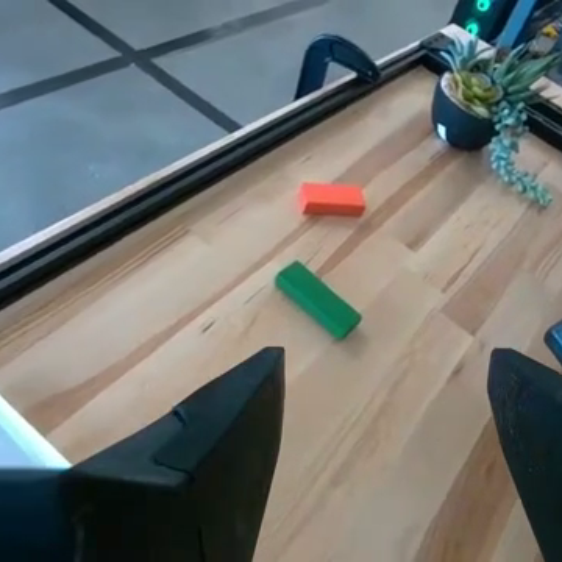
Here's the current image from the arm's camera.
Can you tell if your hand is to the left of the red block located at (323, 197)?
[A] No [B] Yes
[A]

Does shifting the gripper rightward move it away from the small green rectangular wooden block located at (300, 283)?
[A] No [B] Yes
[B]

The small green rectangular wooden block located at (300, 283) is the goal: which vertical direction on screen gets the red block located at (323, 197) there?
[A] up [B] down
[B]

